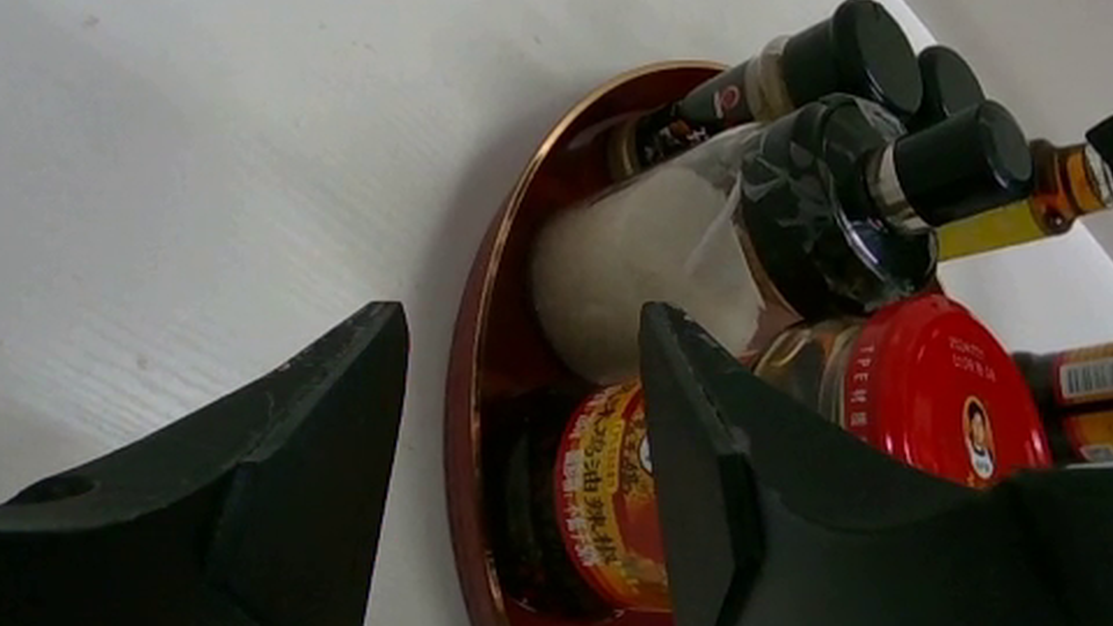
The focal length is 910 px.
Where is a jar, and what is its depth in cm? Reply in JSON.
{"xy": [801, 219], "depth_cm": 21.5}
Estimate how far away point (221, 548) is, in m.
0.072
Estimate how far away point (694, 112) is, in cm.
30.3
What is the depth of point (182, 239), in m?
0.226
